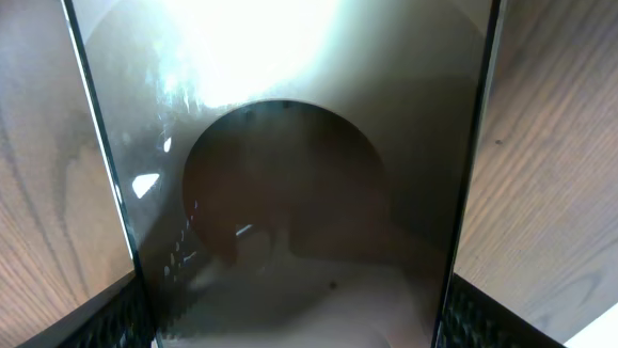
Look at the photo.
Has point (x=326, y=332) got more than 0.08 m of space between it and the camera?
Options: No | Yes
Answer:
Yes
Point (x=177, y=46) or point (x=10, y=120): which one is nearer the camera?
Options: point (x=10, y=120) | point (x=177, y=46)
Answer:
point (x=177, y=46)
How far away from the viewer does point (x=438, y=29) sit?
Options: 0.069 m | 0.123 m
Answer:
0.069 m
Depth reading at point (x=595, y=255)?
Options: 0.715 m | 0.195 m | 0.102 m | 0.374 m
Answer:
0.374 m
